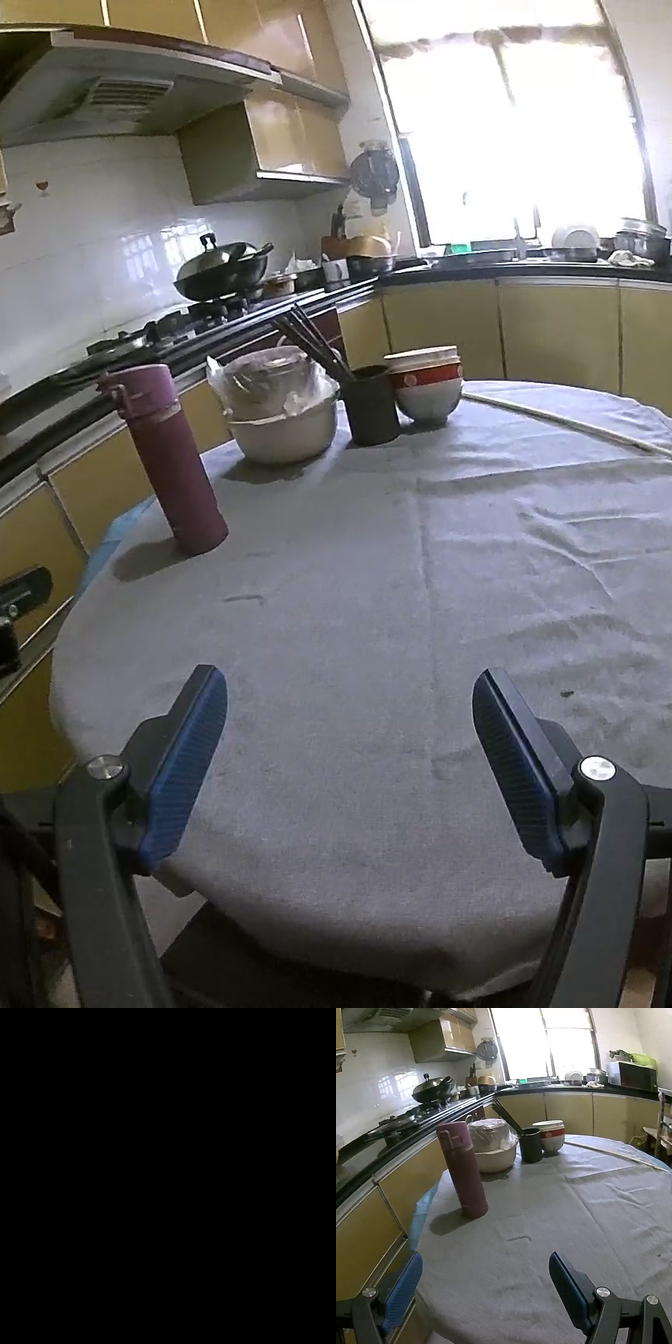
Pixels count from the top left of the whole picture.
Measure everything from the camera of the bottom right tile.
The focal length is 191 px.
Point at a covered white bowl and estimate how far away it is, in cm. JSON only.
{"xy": [496, 1148], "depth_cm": 52.9}
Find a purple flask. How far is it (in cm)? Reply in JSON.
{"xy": [463, 1172], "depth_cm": 37.3}
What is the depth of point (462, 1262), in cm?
33.7
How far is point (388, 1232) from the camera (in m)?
0.516
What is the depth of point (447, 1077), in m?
0.978
